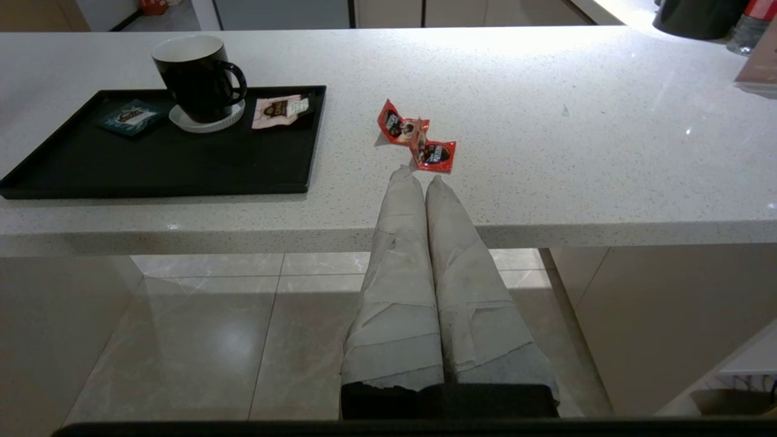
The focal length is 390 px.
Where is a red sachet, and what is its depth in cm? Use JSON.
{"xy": [433, 152], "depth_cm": 49.2}
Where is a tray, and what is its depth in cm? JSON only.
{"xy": [90, 162], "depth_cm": 48.2}
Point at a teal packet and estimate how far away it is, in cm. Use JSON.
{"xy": [136, 116], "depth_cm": 55.9}
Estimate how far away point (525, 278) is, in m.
1.504
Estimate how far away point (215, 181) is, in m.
0.459
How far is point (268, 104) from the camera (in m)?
0.572
